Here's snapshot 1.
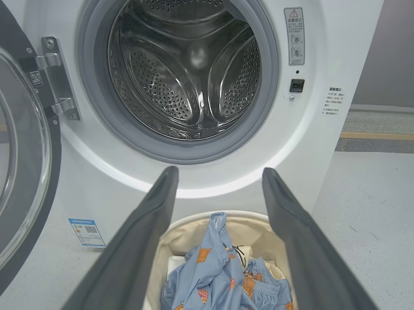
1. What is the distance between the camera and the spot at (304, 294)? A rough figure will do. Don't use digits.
six centimetres
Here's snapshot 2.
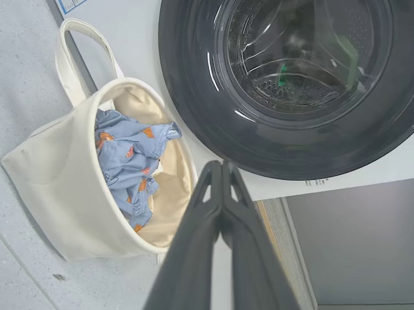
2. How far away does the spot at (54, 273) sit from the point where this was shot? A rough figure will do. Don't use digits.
fifty centimetres
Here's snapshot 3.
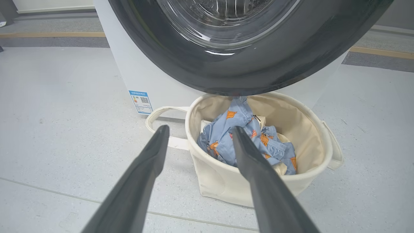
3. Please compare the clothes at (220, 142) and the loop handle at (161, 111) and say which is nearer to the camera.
the clothes
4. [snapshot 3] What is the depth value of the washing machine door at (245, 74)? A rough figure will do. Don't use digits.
thirty-seven centimetres
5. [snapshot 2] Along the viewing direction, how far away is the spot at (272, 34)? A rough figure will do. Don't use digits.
forty-six centimetres
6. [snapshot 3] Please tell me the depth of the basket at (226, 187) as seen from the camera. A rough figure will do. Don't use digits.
thirty-five centimetres
